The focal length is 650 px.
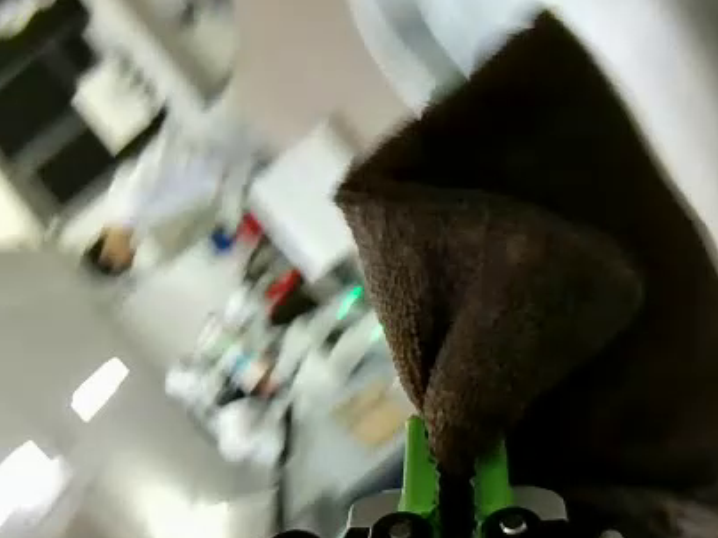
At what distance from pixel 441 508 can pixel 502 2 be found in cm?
18.3

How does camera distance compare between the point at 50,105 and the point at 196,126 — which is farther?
the point at 50,105

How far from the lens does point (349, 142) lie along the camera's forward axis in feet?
1.85

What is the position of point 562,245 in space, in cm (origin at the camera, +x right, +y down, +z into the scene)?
(3.7, -0.4, 11.5)

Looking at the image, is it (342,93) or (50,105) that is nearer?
(342,93)

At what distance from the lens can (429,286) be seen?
0.13 meters

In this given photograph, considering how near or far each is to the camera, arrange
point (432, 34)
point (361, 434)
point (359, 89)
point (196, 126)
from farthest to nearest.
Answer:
point (361, 434)
point (196, 126)
point (359, 89)
point (432, 34)

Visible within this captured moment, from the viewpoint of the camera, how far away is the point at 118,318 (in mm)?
5498

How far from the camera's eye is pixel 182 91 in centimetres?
169.7

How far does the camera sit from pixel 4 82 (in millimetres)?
5409

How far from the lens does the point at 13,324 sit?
3829mm

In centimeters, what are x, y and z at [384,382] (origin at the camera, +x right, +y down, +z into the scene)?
(13.5, 58.2, 328.8)

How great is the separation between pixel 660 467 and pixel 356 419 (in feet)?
10.61

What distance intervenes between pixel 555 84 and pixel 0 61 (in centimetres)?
661.4

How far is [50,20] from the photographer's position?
5.49 m

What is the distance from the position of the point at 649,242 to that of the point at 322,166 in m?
0.45

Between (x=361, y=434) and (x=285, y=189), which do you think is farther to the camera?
(x=361, y=434)

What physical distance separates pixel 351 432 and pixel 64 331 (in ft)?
8.27

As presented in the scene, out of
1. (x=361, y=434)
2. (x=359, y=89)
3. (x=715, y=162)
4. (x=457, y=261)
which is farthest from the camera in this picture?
(x=361, y=434)

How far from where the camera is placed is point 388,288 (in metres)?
0.13

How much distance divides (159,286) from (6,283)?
1.61 m

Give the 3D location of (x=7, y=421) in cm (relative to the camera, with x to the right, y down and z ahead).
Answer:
(-180.8, 79.6, 295.8)

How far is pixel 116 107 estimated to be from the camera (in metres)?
4.52
